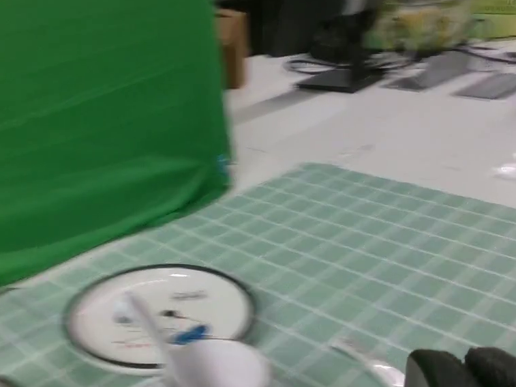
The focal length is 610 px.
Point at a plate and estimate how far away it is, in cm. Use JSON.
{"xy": [195, 298], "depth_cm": 65.7}
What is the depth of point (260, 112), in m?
1.387
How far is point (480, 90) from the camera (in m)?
1.489
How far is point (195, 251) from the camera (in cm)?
77.2
